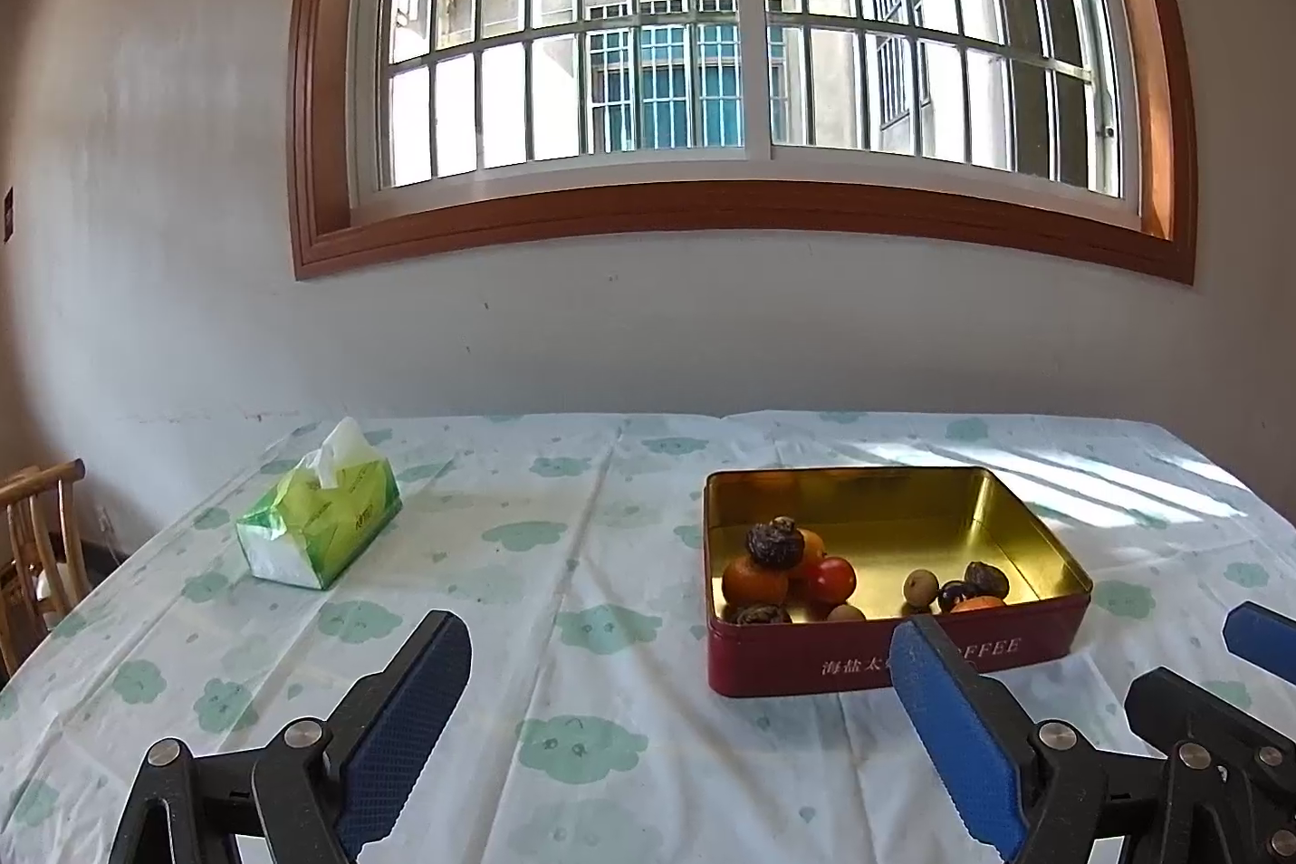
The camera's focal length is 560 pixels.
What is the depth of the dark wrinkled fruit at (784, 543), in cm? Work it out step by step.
True span: about 3.4 cm
Edges: (750, 554), (803, 537)
Span in the image = sqrt((803 - 750)^2 + (554 - 537)^2) = 56 px
Distance = focal length * true span / span in the image = 560 * 3.4 / 56 = 34.0 cm
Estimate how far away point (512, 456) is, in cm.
57.0
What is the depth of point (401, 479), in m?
0.53
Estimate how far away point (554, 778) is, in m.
0.23
